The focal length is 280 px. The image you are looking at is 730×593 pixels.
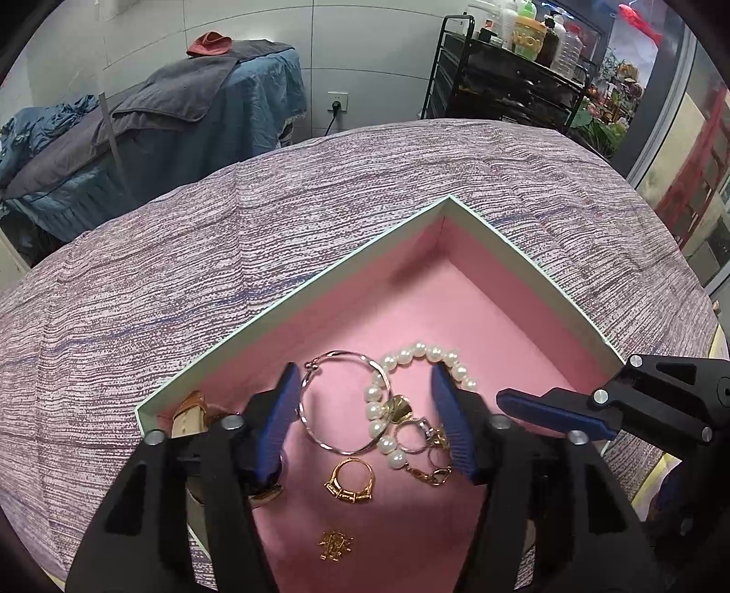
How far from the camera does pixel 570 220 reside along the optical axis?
20.1cm

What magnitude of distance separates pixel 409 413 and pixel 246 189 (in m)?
0.218

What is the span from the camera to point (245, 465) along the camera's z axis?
0.197ft

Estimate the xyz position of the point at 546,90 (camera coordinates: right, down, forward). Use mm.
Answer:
(462, -519, 452)

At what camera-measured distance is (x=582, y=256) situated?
0.181 metres

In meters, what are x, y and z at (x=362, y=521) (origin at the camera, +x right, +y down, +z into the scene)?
(-0.001, 0.113, 0.106)

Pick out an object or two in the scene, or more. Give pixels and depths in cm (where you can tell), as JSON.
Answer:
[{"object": "gold charm", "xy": [336, 543]}, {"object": "gold clasp", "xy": [438, 476], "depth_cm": 11.7}, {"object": "gold ring", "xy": [351, 481]}, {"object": "silver bangle", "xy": [340, 402]}, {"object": "pearl bracelet", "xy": [420, 352]}, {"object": "tan watch strap", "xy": [190, 413], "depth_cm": 9.3}]

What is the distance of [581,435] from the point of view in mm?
58

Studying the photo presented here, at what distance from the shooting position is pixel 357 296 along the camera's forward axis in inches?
5.97

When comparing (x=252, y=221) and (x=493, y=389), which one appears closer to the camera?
(x=493, y=389)

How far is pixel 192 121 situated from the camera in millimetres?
435

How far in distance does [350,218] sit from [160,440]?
179mm

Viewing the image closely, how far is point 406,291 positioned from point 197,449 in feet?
0.453

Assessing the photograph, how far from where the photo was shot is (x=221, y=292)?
16.8cm

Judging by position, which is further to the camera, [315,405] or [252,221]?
[252,221]

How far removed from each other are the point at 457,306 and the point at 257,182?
200 mm

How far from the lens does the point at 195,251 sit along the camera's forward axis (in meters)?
0.187

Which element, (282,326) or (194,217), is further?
(194,217)
